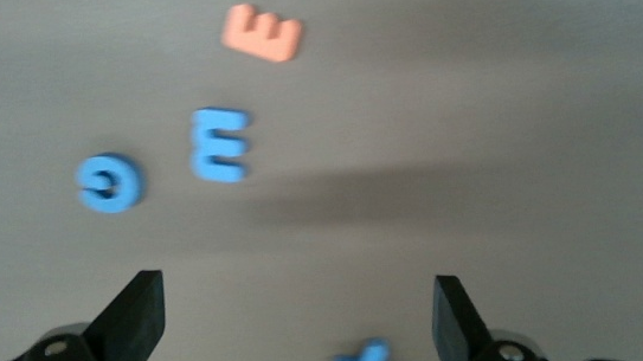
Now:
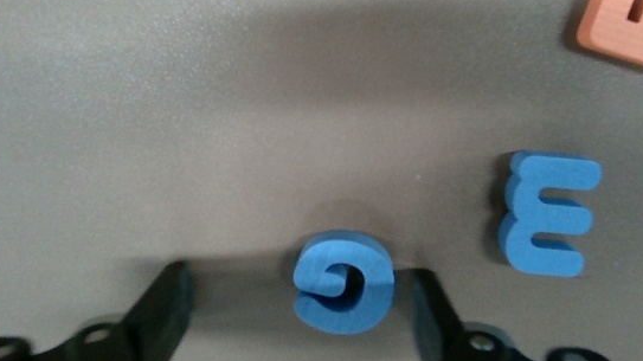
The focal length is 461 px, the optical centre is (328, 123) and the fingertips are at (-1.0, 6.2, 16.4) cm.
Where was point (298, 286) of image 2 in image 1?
[77, 184]
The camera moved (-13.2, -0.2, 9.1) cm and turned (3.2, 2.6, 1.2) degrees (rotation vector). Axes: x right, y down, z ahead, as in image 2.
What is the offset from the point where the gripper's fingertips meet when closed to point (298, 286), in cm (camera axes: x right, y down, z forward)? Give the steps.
Same point in image 1: (77, 184)
Lens distortion: small
Corrected for the turn = (77, 184) rotated by (-3.2, -2.6, -1.2) degrees = (48, 218)
Shift in x = 48 - 298 = -250 px
Pixels from centre = 48 - 328 = -280 px
Depth = (focal length · move right - pixels from centre · move ahead) / shift = (461 · (-13.2) - (-280) · 9.1) / (-250) = (-6085.2 - (-2548)) / (-250) = -3537.2 / (-250) = 14.1 cm
Right of the camera = (x - centre x) · depth / focal length = (298 - 328) · 14.1 / 461 = -0.9 cm
Down from the camera = (y - centre y) · depth / focal length = (286 - 123) · 14.1 / 461 = 5.0 cm
Offset = (right, down, depth) - fingertips = (-0.9, 5.0, 14.1) - (-1.0, 6.2, 16.4) = (0.1, -1.2, -2.3) cm
Would closing now pinch that exact spot? maybe
